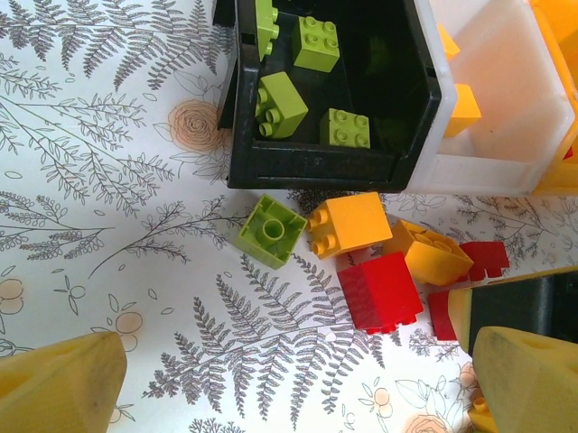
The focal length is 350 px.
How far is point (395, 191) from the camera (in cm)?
23.7
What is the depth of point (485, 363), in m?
0.089
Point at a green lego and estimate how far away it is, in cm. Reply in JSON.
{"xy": [316, 45], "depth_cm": 26.4}
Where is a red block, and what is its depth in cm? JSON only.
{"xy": [380, 292], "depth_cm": 20.5}
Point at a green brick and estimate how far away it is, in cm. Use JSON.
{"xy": [282, 108], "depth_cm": 22.0}
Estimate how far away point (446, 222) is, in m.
0.281
